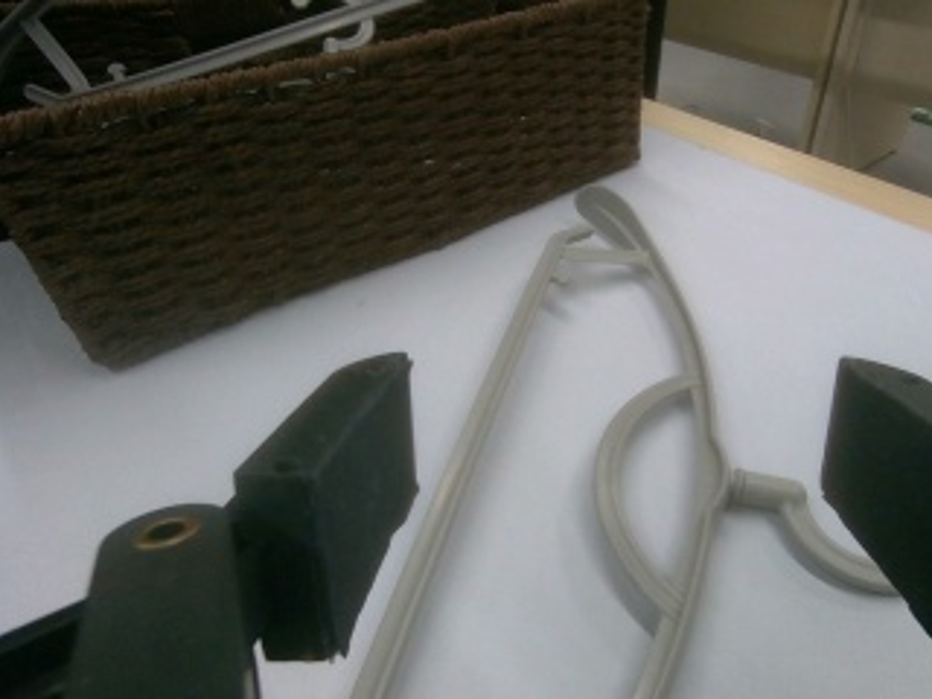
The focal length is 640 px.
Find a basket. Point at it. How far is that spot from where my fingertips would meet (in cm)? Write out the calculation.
Where the fingertips would meet: pixel (611, 386), depth ≈ 11.2 cm
Basket: pixel (205, 196), depth ≈ 29.8 cm
Ahead = object depth − fingertip depth = 29.8 − 11.2 = 18.6 cm
Right of the fingertips ≈ -17.7 cm
Down from the fingertips ≈ -7.9 cm
Distance = √(ahead² + right² + down²) = √(18.6² + (-17.7)² + (-7.9)²) = 26.9 cm
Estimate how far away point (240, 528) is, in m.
0.068
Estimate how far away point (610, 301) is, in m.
0.351
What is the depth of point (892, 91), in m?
1.528
